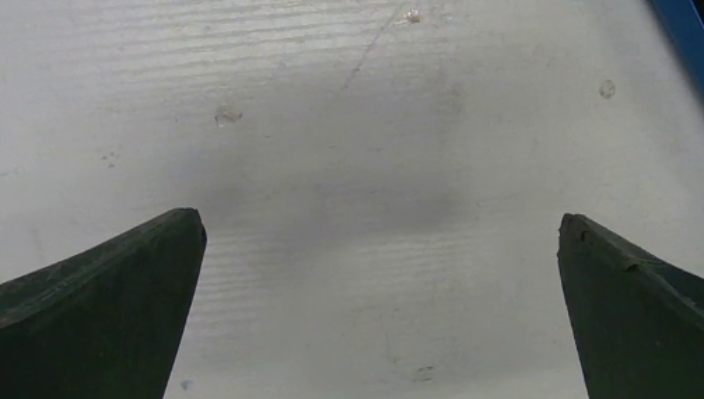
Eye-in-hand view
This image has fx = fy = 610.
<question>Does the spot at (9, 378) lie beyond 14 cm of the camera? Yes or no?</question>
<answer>no</answer>
